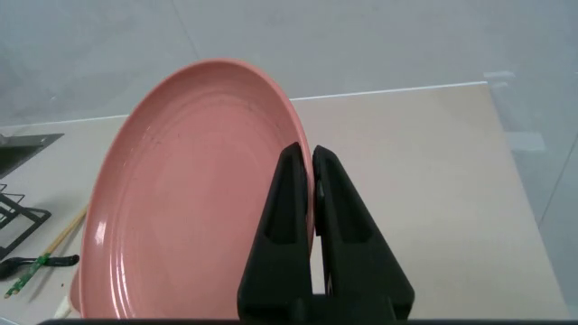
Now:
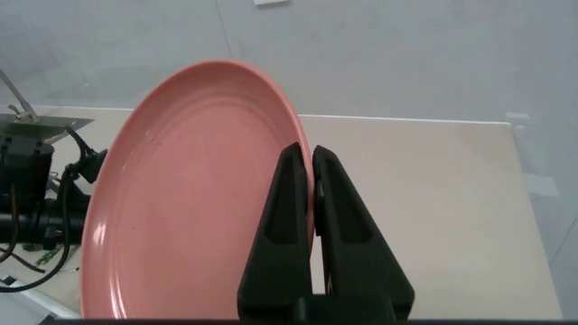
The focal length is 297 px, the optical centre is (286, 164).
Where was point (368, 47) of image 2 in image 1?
[333, 20]
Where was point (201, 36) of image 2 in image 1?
[160, 31]
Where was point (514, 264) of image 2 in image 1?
[502, 226]
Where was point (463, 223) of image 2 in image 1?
[448, 191]
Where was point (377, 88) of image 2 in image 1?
[348, 62]
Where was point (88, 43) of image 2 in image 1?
[43, 54]
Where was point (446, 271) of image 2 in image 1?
[434, 243]
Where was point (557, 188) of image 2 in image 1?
[541, 142]
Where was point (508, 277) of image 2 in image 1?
[498, 241]
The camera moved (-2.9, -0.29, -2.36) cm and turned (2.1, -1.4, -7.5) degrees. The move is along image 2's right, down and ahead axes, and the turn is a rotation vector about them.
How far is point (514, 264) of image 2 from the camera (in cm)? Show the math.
In image 1: (502, 226)
Lens distortion: small
With the camera's turn undone = (502, 226) rotated by (-2.1, 1.4, 7.5) degrees = (505, 268)
Parallax in x = 505 - 514 = -9 px, too small to triangulate
Depth: about 35.1 cm
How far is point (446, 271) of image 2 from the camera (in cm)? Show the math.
In image 1: (434, 243)
Lens distortion: small
With the camera's turn undone = (434, 243) rotated by (-2.1, 1.4, 7.5) degrees = (432, 275)
Parallax in x = 432 - 446 = -14 px
Pixels from centre = 432 - 286 = 146 px
Depth = (focal length * move right - pixels from centre * move ahead) / parallax = (297 * (-2.9) - 146 * (-2.36)) / (-14) = (-861.3 - (-344.56)) / (-14) = -516.74 / (-14) = 36.9 cm
